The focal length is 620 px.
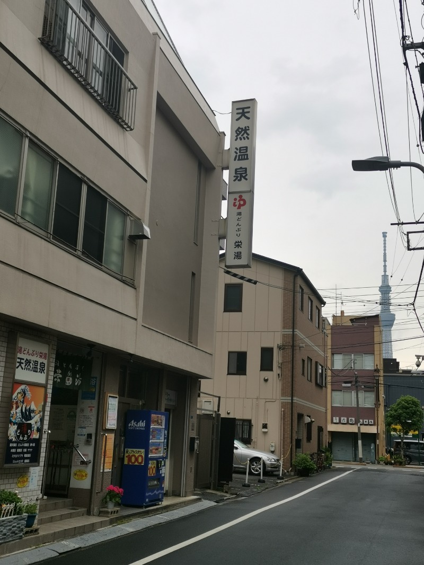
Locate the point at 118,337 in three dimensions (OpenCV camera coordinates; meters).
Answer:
(-1.93, 1.14, 12.91)

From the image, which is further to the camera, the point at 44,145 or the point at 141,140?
the point at 141,140

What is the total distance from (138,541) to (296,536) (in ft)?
9.24

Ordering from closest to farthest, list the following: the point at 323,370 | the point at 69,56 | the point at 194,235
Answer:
the point at 69,56
the point at 194,235
the point at 323,370

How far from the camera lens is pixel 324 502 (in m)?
16.9

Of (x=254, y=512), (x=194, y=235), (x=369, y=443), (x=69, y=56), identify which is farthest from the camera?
(x=369, y=443)

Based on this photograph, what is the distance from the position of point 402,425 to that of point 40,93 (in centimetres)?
5035

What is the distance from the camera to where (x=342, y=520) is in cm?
1329

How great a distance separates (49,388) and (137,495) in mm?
4164

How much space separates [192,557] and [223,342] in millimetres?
23532

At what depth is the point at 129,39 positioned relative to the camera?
1394cm

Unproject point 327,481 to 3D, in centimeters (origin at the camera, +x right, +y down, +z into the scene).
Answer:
(463, 795, 2484)

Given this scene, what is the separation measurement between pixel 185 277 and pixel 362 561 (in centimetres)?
997

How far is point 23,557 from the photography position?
28.5 feet

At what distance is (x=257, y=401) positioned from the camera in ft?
102

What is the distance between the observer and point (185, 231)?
57.6ft

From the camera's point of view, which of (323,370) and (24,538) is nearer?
(24,538)

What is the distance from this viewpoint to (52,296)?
34.7ft

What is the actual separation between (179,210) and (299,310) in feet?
54.4

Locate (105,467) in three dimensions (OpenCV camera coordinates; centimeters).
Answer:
(-224, 390, 1310)

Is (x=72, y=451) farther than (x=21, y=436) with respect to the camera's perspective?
Yes

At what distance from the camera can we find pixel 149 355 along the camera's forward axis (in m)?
14.4

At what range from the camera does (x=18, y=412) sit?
33.0ft
